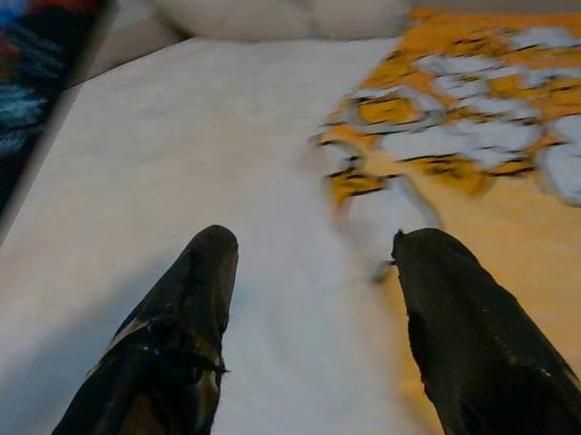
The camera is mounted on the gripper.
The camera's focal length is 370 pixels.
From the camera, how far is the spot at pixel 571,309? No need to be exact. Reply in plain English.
The depth is 241 mm.
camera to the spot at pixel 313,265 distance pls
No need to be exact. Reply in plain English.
341 mm or so.
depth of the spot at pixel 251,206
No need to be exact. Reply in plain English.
The camera is 425 mm from the spot at pixel 251,206.
